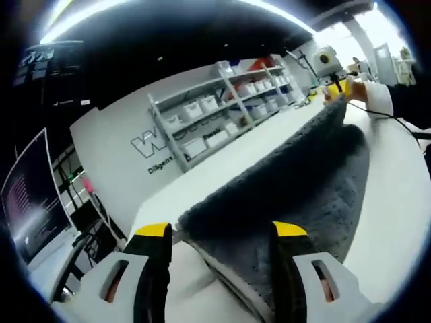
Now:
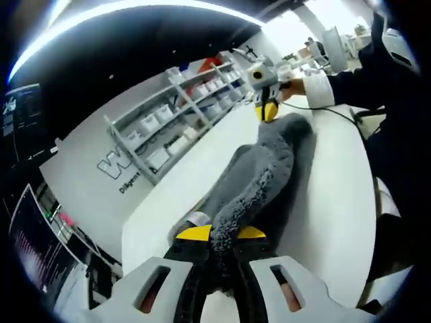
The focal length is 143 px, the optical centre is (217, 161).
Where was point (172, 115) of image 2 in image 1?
[216, 107]
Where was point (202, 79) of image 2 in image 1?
[251, 77]
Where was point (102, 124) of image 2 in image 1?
[143, 103]
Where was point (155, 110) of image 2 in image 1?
[200, 98]
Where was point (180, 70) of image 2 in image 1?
[231, 65]
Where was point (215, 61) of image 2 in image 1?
[266, 62]
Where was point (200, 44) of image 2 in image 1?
[252, 42]
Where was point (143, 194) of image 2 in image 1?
[171, 179]
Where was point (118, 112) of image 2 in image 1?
[162, 93]
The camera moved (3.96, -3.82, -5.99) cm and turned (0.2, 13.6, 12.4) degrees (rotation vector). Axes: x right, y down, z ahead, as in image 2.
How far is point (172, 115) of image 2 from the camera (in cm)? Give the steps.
In image 1: (216, 107)
Lens distortion: too large to triangulate
Depth by eye ~ 236.4 cm
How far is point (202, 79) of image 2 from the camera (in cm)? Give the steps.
In image 1: (251, 77)
Lens distortion: too large to triangulate
Depth by eye ~ 339.4 cm
